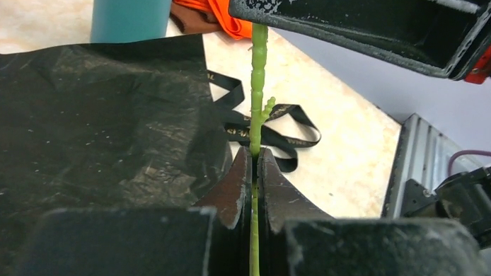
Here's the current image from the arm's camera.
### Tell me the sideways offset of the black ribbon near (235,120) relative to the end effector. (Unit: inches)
Left by 1.2in

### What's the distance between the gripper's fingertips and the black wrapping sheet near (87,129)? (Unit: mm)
Approx. 284mm

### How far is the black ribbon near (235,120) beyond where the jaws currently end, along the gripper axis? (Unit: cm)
Approx. 19.9cm

